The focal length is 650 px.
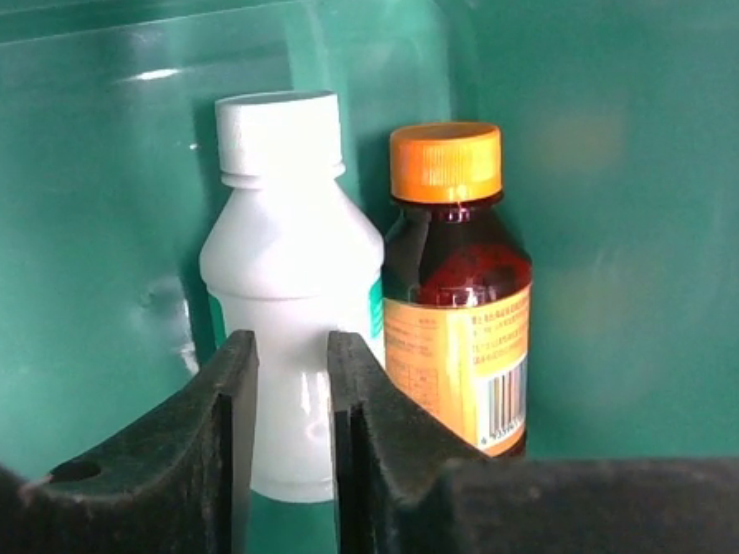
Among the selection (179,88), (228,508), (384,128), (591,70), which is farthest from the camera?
(384,128)

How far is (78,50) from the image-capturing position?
0.146 metres

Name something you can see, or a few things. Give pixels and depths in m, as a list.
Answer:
- white bottle [280,260]: 0.141 m

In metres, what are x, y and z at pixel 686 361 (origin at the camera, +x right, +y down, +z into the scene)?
(0.066, 0.018, 0.140)

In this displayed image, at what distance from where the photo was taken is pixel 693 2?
0.114m

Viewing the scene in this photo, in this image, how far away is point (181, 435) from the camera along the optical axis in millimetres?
84

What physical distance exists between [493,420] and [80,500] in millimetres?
148

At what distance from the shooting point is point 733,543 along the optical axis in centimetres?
3.3

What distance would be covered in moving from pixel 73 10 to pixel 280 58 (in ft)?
0.167

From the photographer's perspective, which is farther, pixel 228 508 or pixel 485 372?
pixel 485 372

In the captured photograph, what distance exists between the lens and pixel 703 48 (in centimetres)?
11.5

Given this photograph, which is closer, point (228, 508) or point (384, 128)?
point (228, 508)

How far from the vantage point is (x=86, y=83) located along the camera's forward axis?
0.150m

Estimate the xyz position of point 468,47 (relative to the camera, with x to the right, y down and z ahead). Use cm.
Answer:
(2.6, -6.0, 16.9)

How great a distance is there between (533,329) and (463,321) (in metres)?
0.031

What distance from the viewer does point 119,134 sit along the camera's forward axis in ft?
0.513

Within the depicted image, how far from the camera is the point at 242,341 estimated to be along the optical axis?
131 millimetres

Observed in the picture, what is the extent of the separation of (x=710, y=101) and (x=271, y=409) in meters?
0.110
